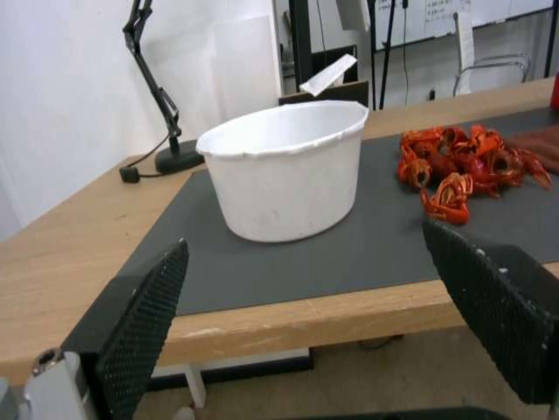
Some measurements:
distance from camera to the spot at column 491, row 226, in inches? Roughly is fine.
Around 12in.
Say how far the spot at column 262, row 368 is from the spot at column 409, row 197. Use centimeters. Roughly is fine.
Around 96cm.
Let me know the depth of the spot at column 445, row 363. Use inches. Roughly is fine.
Around 45in.
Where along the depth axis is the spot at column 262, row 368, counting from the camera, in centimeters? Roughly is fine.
Around 116cm.
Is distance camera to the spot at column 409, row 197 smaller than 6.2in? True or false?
False.
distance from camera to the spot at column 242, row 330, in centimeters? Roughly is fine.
Around 25cm.
